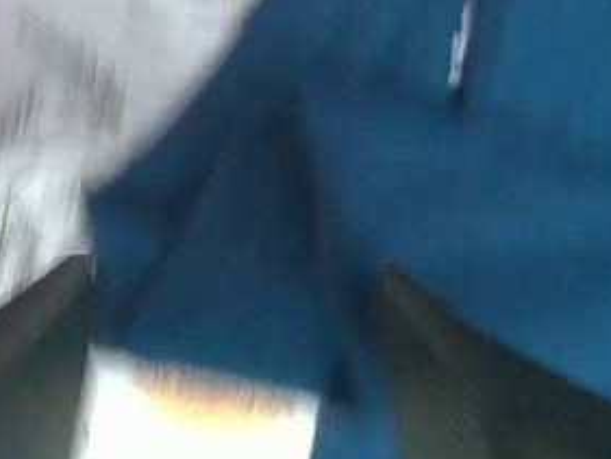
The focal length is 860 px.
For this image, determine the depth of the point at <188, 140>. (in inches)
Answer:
6.9 in
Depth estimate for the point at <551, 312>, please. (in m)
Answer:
0.194 m
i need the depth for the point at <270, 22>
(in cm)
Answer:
16.5 cm
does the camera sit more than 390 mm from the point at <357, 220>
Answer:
nope
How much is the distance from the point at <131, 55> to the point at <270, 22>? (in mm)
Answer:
28 mm
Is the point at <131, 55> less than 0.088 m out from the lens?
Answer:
nope
